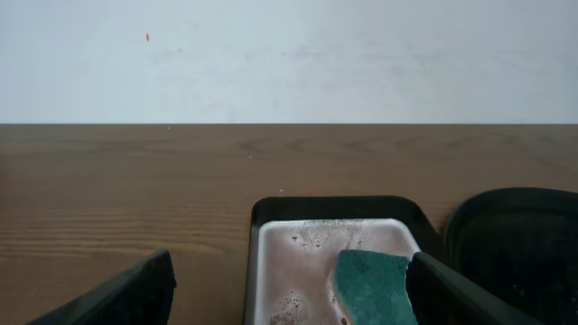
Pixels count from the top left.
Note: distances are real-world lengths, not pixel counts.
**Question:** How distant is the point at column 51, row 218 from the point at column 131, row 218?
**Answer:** 9.3 cm.

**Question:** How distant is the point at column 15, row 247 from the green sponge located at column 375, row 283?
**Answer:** 36.6 cm.

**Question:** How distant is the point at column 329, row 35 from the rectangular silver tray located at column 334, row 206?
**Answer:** 34.8 cm.

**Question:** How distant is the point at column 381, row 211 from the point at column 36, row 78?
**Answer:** 63.4 cm.

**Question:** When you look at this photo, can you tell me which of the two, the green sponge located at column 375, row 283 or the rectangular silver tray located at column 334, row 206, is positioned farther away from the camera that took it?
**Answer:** The rectangular silver tray.

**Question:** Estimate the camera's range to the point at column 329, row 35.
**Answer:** 53.9 cm.

